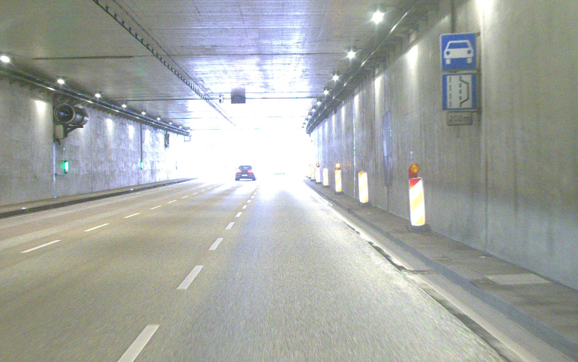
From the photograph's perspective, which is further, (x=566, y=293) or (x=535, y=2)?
(x=535, y=2)

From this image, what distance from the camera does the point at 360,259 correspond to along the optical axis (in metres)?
17.5

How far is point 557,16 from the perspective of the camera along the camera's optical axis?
1232 centimetres

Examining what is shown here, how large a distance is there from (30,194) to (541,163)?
1076 inches

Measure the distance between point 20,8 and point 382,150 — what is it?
15209 mm

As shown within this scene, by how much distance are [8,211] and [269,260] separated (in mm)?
16120

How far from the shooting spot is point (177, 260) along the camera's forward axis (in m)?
17.1

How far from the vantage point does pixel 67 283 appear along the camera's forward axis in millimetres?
14001

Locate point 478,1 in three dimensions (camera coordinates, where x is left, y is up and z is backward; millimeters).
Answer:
(-3112, 2918, -17070)

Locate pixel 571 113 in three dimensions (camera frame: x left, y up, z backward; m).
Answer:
(-3.21, 0.76, -11.84)

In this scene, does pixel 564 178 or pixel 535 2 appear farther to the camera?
pixel 535 2

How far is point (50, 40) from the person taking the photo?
29.2 m

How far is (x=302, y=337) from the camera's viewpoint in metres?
9.57

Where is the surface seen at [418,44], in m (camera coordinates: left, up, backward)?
(-3.11, 3.25, -24.98)

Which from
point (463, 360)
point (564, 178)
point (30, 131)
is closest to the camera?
point (463, 360)

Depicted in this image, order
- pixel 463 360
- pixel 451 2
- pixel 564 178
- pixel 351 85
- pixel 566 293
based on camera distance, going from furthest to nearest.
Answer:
pixel 351 85
pixel 451 2
pixel 564 178
pixel 566 293
pixel 463 360

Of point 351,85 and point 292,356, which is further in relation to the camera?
point 351,85

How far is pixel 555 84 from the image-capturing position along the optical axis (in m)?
12.4

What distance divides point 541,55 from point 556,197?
1.86 m

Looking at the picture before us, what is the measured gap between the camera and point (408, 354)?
869 cm

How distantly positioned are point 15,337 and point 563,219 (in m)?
6.38

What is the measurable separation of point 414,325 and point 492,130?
269 inches

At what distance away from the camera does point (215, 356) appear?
863 cm
